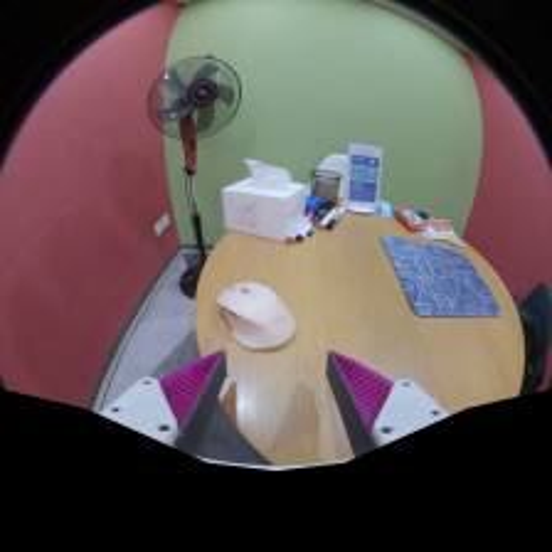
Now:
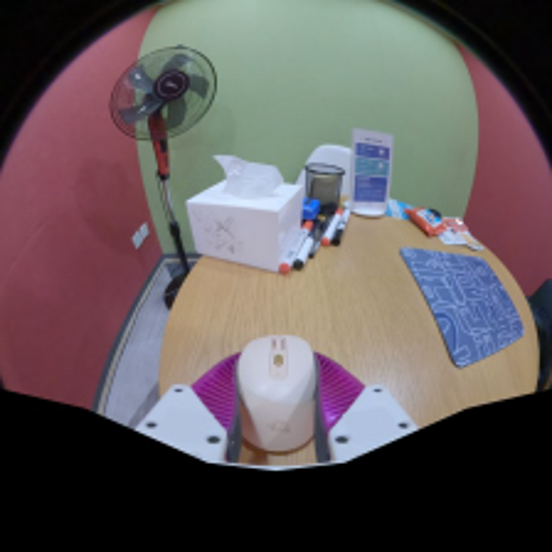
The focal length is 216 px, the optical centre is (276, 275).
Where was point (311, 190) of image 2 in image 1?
[315, 190]
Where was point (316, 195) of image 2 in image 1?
[318, 194]
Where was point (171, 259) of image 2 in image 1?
[188, 250]
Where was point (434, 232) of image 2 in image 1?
[416, 228]
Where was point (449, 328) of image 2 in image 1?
[412, 289]
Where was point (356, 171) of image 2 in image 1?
[351, 176]
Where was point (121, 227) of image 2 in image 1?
[146, 215]
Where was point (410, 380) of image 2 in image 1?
[373, 313]
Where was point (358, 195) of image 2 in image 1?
[352, 196]
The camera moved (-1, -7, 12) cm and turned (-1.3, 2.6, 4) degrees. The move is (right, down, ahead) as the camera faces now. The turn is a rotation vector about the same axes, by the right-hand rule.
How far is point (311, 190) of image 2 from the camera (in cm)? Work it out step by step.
In image 1: (315, 190)
Lens distortion: too large to triangulate
Depth by eye ≈ 42.5 cm
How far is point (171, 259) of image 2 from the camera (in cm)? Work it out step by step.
In image 1: (188, 250)
Lens distortion: too large to triangulate
Depth by eye ≈ 153.4 cm
